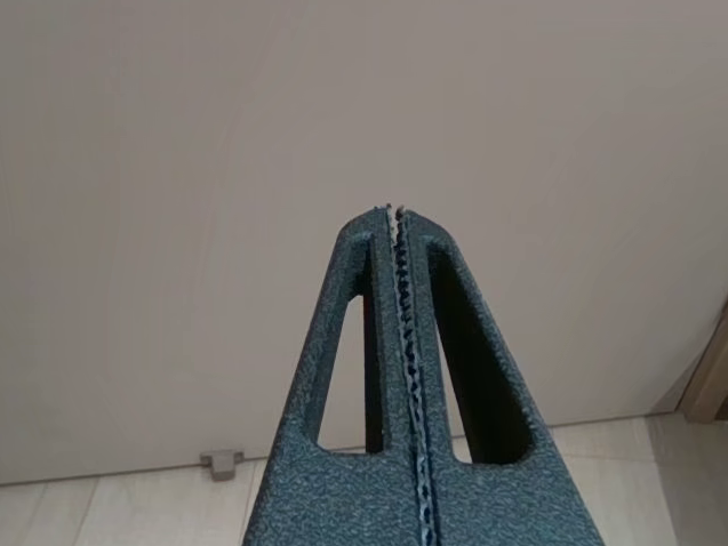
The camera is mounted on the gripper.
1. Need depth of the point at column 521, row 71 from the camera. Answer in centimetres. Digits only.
58.5
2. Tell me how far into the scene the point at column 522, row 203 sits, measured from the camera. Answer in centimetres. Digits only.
67.4
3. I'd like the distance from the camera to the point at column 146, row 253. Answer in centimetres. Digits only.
64.2
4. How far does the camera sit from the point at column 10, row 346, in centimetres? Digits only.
68.6
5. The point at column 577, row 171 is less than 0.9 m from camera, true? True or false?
true
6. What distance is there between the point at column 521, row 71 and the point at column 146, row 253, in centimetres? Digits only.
35.3
